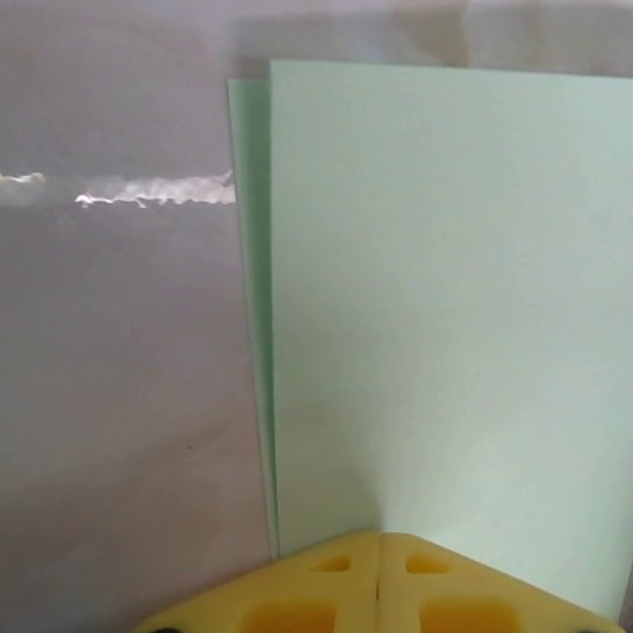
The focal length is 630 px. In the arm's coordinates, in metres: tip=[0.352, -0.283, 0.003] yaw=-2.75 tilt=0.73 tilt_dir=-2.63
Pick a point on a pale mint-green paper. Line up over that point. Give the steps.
Pale mint-green paper: at (489, 234)
Going straight down, the gripper lands at: (377, 564)
Error right in the picture: about 0.009 m
Error up in the picture: about 0.049 m
Picture right, in the arm's axes = (cos(yaw), sin(yaw)) = (cos(-2.75), sin(-2.75)) = (-0.924, -0.382)
Picture up, in the arm's axes = (-sin(yaw), cos(yaw)) = (0.382, -0.924)
Move = error right * picture right + error up * picture up = 0.009 * (-0.924, -0.382) + 0.049 * (0.382, -0.924) = (0.010, -0.049) m
Goal = tip + move = (0.352, -0.283) + (0.010, -0.049) = (0.362, -0.332) m
Length of the move = sqrt(0.010^2 + (-0.049)^2) = 0.050 m
Lined up before moving (within 0.02 m)? 0.050 >= 0.02, so no
